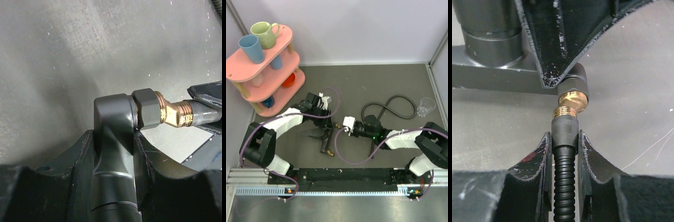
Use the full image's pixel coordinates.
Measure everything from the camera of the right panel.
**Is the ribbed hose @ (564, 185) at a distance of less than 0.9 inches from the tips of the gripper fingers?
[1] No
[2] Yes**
1

